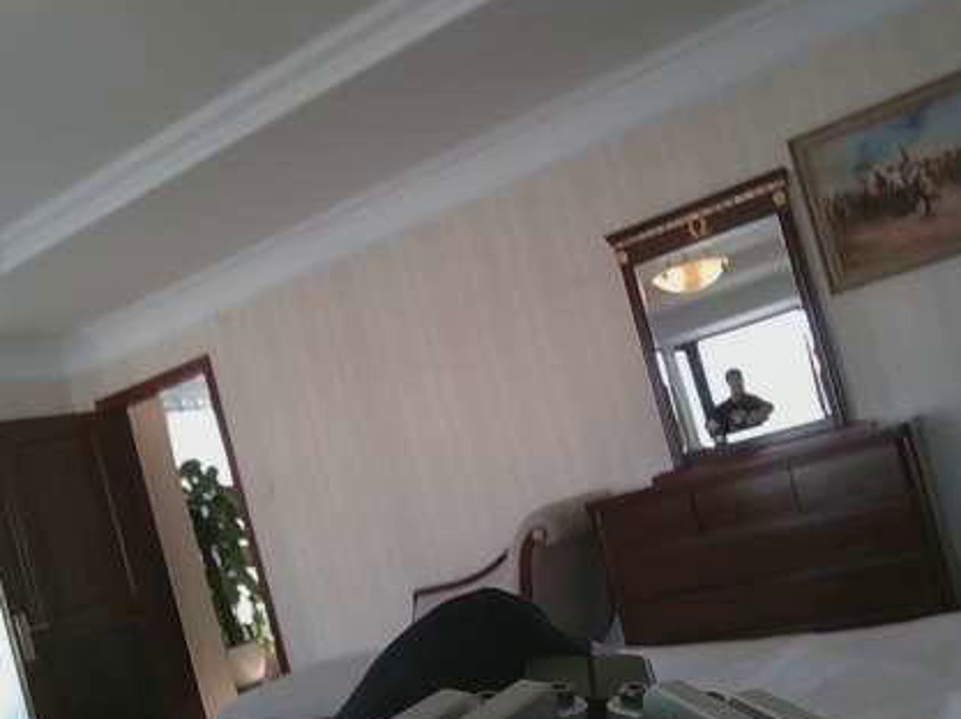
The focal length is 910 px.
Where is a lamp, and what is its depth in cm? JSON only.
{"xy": [685, 277], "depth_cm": 352.6}
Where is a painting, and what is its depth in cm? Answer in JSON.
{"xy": [932, 173], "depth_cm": 314.1}
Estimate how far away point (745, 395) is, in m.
3.482
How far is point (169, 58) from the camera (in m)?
2.845
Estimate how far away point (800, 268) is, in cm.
333.8
